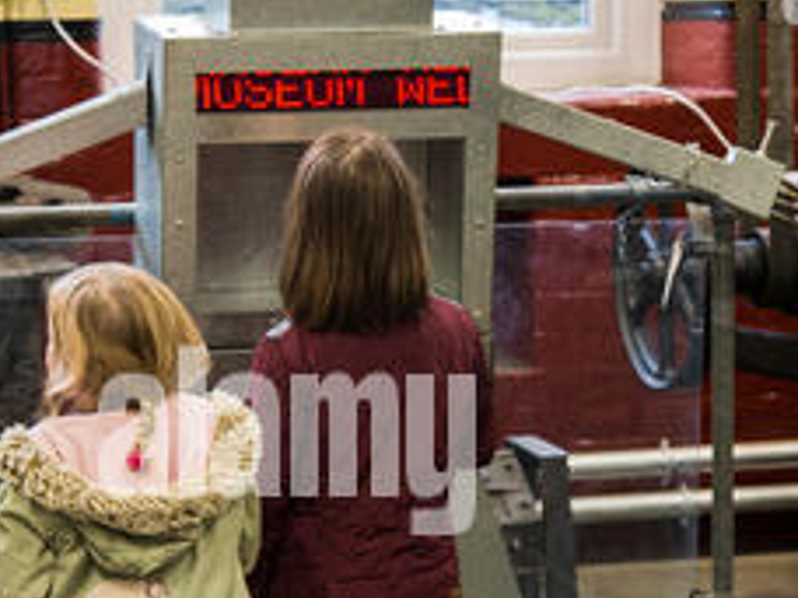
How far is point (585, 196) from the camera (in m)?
3.488
